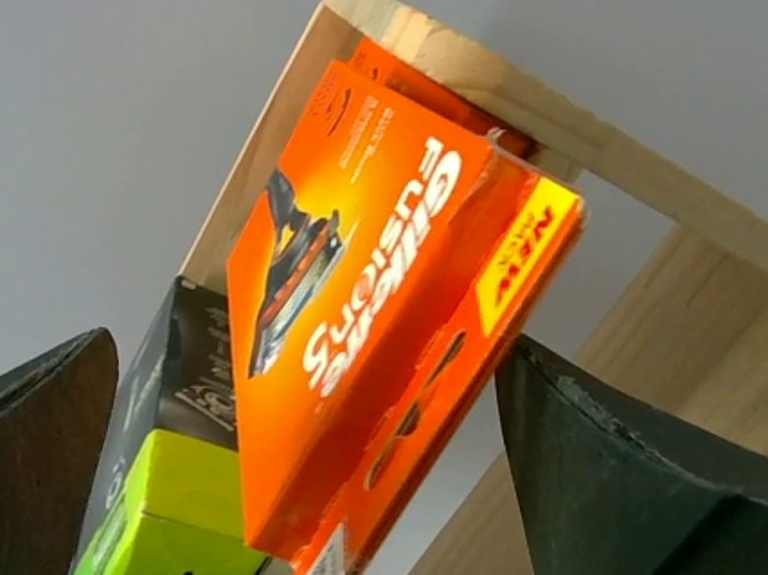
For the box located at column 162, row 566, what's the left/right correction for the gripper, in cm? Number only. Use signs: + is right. -5.6
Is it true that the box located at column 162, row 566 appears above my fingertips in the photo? no
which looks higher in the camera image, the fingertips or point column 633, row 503 the fingertips
